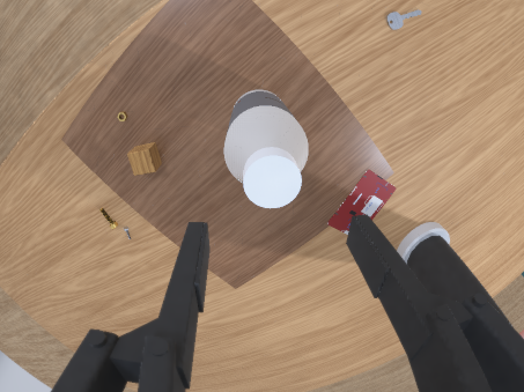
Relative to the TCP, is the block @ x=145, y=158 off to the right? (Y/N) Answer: N
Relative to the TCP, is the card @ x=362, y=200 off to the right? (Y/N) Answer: Y
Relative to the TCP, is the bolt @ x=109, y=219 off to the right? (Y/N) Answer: N
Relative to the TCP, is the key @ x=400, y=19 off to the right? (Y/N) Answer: Y
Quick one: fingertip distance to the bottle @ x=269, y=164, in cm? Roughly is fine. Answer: 4 centimetres
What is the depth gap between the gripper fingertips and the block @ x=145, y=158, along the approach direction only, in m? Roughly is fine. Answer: 0.18 metres
